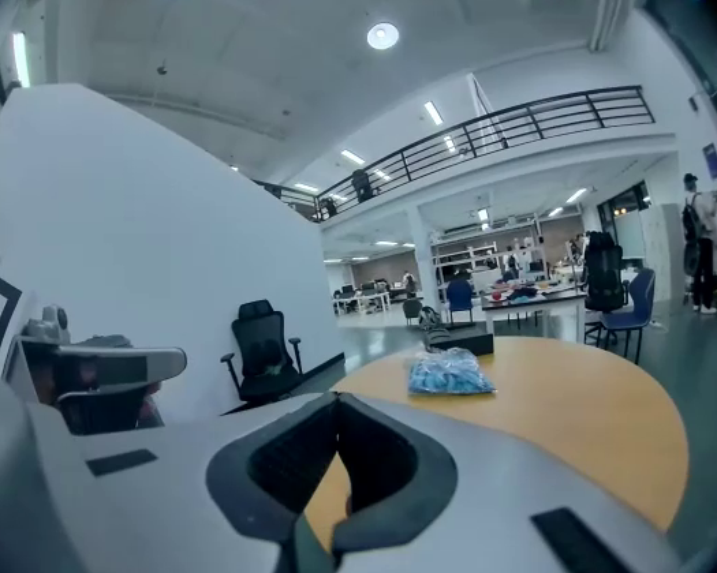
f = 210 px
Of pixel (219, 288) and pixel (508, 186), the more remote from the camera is pixel (508, 186).
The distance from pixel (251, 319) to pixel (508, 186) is four hundred fifty-five centimetres.
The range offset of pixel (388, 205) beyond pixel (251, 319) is two hundred fourteen centimetres.
